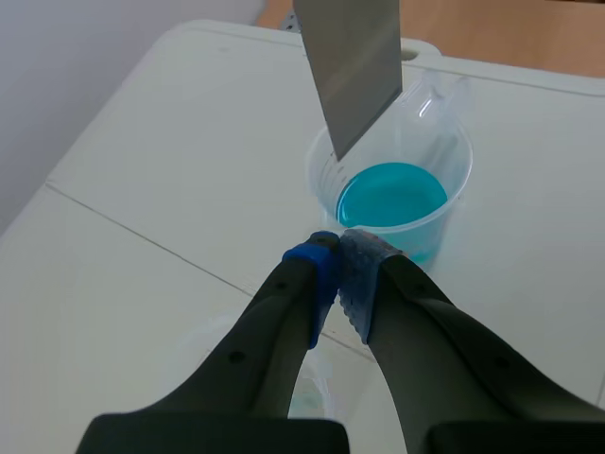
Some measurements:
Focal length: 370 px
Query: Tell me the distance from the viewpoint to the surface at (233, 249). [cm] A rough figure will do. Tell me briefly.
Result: It's 31cm away.
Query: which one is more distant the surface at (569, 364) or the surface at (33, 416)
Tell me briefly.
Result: The surface at (33, 416), it's more distant.
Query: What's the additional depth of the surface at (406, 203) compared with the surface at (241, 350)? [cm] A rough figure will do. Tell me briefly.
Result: The surface at (406, 203) sits 19cm further back.
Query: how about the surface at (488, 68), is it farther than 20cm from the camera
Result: yes
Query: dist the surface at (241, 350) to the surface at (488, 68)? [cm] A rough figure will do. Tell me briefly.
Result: It comes to 34cm.
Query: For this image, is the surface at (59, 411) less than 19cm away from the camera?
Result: no
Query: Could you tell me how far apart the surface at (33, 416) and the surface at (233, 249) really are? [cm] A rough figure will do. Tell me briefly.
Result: Somewhere around 21cm.
